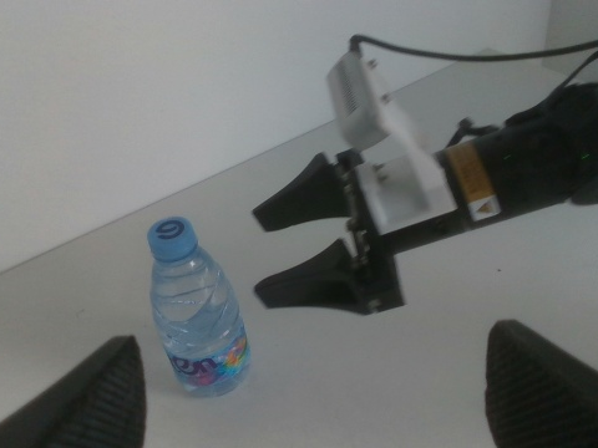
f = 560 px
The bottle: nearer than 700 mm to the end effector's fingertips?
yes
